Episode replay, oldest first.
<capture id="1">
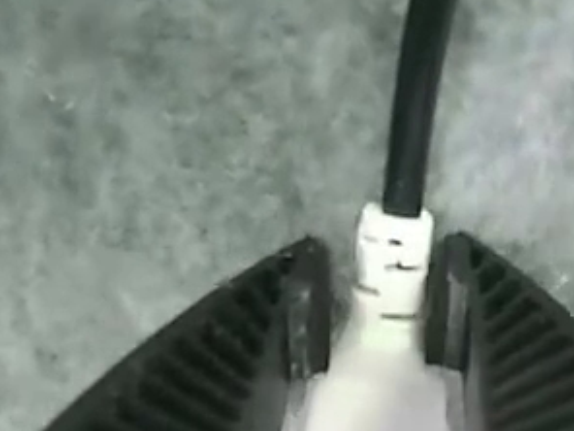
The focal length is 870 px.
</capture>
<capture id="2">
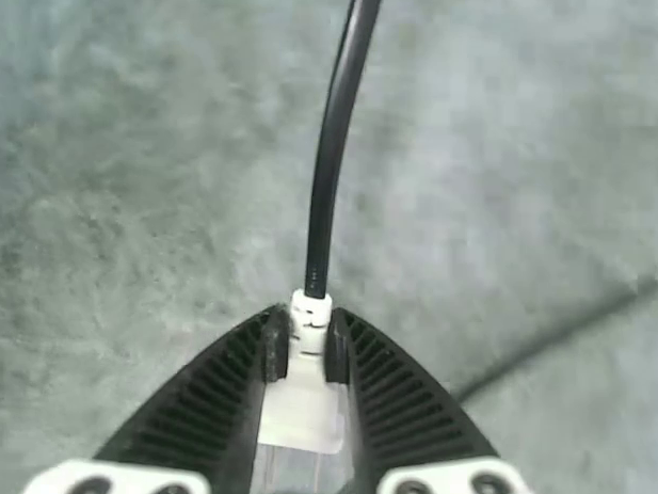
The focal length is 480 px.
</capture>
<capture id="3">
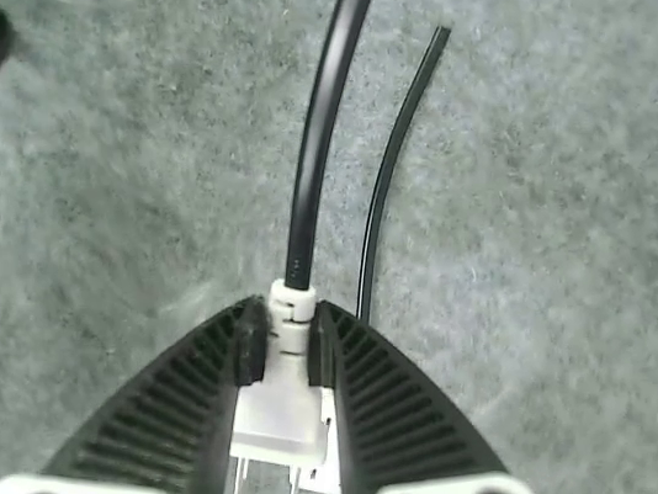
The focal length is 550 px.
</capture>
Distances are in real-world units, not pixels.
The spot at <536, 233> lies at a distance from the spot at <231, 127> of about 5 inches.
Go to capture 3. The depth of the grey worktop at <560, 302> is 9 inches.
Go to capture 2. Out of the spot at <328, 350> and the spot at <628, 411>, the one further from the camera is the spot at <628, 411>.
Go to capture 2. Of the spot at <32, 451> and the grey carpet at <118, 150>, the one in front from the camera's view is the grey carpet at <118, 150>.
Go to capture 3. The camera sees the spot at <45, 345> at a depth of 9 inches.
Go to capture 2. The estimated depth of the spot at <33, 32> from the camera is 4 inches.
